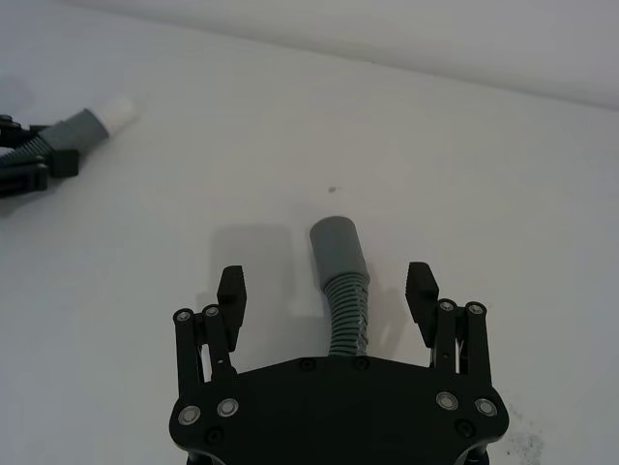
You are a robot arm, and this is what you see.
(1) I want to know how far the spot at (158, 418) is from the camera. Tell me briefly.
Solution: Around 8.3in.
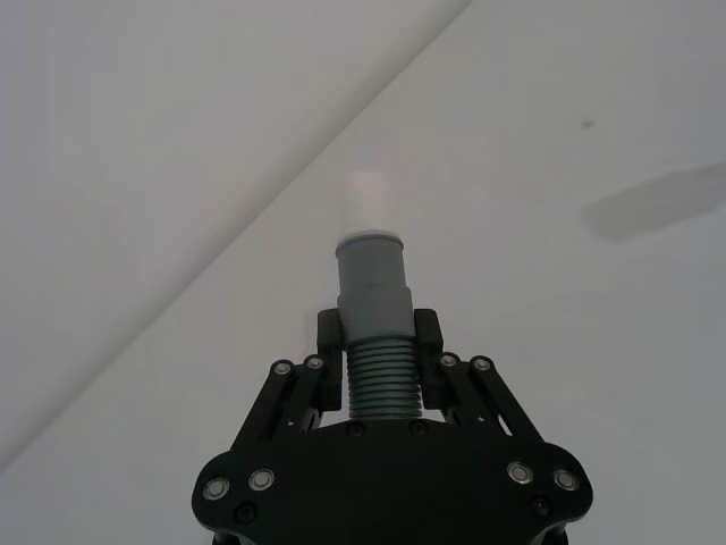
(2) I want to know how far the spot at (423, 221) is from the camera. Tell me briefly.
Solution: Around 11.7in.
